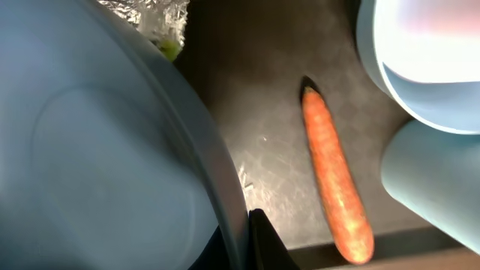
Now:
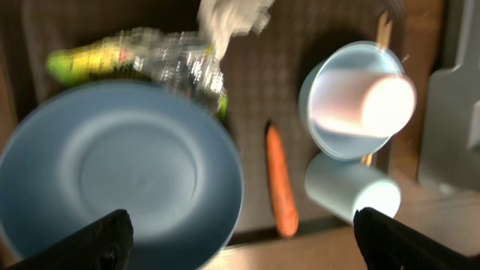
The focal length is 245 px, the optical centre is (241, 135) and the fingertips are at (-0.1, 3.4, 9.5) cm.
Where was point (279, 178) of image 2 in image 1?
[331, 173]
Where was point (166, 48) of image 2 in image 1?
out of view
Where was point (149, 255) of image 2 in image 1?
out of view
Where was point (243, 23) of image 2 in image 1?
out of view
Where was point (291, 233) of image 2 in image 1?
[362, 259]
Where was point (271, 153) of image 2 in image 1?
[314, 132]
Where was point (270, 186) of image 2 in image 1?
[319, 186]
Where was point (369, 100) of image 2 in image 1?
out of view
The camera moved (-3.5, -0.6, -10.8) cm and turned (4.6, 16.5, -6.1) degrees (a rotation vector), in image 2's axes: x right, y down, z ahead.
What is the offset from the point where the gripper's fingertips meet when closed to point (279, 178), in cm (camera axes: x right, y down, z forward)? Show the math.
Match in image 1: (331, 173)
Lens distortion: small
With the camera's turn undone = (331, 173) rotated by (-4.6, -16.5, 6.1) degrees = (252, 196)
Disparity in x = 252 - 279 = -27 px
Pixels from centre = 252 - 241 = 11 px
Depth = (focal length * move right - pixels from centre * move ahead) / disparity = (245 * (-3.5) - 11 * (-10.8)) / (-27) = (-857.5 - (-118.8)) / (-27) = -738.7 / (-27) = 27.4 cm
Right of the camera = (x - centre x) * depth / focal length = (279 - 241) * 27.4 / 245 = 4.2 cm
Down from the camera = (y - centre y) * depth / focal length = (178 - 135) * 27.4 / 245 = 4.8 cm
From the fingertips = (right, down, depth) - fingertips = (4.2, 4.8, 27.4) - (-0.1, 3.4, 9.5) = (4.3, 1.4, 17.9) cm
Between the fingers? no
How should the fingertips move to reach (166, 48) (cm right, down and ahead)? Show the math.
Match in image 1: out of view, so can't triangulate
Depth: about 21.0 cm
Right of the camera = (x - centre x) * depth / focal length = (166 - 241) * 21.0 / 245 = -6.4 cm
Down from the camera = (y - centre y) * depth / focal length = (48 - 135) * 21.0 / 245 = -7.5 cm
From the fingertips = (right, down, depth) - fingertips = (-6.4, -7.5, 21.0) - (-0.1, 3.4, 9.5) = (-6.3, -10.9, 11.5) cm
Between the fingers? no
